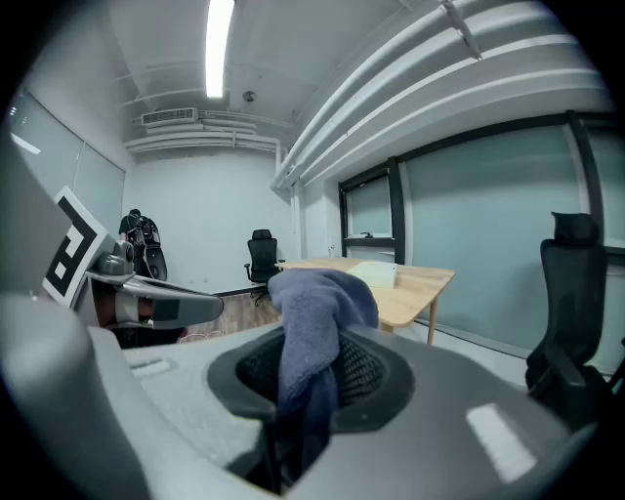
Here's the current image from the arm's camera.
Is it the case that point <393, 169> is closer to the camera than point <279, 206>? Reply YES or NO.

YES

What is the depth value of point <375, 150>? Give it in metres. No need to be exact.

1.2 meters

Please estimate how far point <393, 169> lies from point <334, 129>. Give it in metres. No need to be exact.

0.7 meters

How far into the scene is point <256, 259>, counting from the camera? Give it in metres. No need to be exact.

2.5 meters

